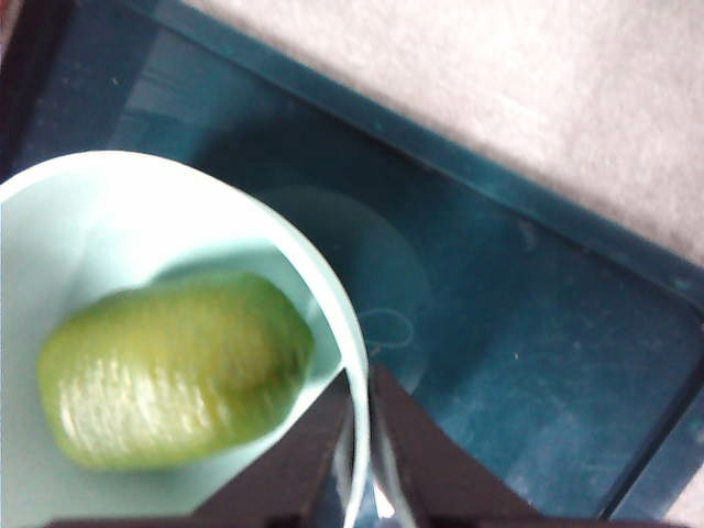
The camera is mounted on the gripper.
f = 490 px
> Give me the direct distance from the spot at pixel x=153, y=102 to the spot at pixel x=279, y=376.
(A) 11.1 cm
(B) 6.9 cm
A
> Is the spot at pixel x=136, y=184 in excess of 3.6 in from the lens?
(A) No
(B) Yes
B
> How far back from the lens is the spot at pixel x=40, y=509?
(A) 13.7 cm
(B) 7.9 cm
A
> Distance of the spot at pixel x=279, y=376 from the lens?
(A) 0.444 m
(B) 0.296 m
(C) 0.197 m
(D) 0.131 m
D
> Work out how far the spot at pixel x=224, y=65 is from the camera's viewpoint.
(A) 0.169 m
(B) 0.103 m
A
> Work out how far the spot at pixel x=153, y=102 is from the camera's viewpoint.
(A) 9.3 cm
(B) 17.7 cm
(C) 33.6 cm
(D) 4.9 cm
B
